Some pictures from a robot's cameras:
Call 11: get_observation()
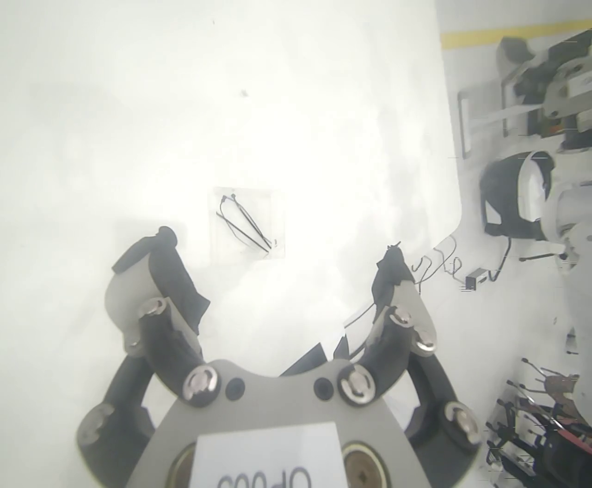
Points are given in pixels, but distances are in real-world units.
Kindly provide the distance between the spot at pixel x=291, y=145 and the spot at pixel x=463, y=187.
80.4in

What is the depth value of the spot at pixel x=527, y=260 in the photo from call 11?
94.9in

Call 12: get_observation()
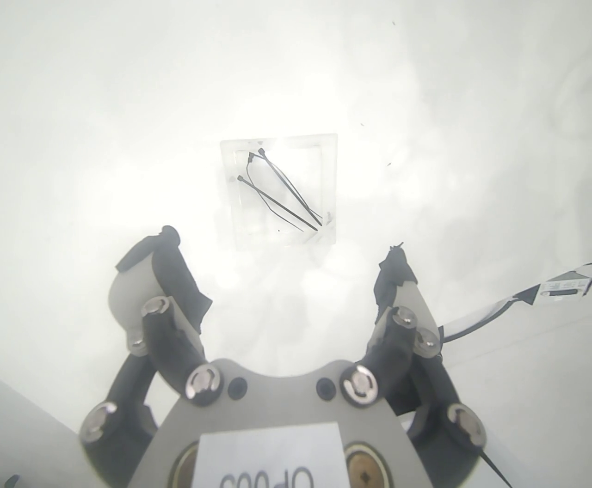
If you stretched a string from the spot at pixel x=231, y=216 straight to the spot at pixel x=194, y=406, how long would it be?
7.1in

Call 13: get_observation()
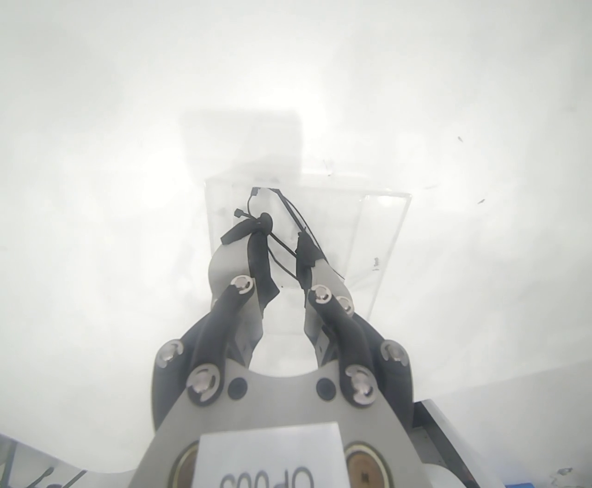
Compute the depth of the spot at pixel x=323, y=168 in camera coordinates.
5.0in

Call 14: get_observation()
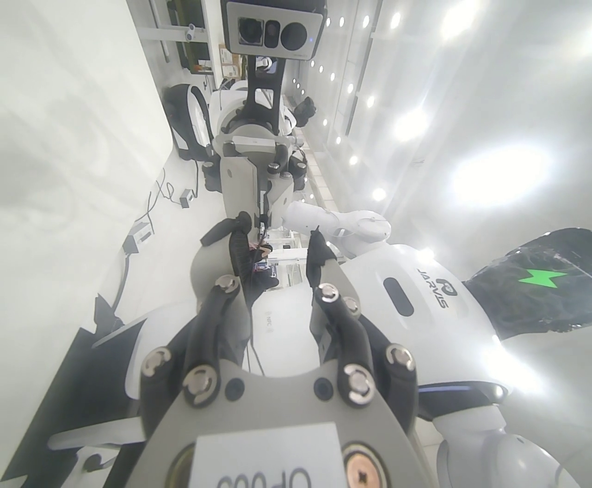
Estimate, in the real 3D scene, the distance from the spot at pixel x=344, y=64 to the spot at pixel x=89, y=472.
295.0in

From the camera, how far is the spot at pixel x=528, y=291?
15.1in

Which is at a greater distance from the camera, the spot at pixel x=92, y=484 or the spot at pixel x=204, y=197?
the spot at pixel x=204, y=197

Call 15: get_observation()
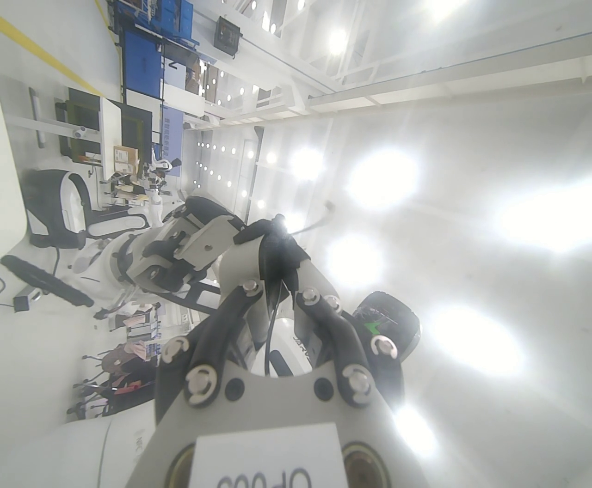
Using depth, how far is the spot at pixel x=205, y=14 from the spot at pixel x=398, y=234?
212.4in

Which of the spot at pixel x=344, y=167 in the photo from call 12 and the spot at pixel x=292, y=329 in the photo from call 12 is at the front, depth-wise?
the spot at pixel x=344, y=167 in the photo from call 12

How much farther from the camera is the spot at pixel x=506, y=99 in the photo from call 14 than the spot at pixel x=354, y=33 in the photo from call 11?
100.6in

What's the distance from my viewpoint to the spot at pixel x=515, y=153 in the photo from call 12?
8.3in

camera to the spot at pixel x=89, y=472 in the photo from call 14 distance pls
38.7in

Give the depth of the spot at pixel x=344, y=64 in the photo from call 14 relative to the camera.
206.8in

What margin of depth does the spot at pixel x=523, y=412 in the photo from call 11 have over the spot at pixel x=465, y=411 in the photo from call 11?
106.8in

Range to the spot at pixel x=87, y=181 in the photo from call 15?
114.9in

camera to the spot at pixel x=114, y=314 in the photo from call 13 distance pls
6.9in

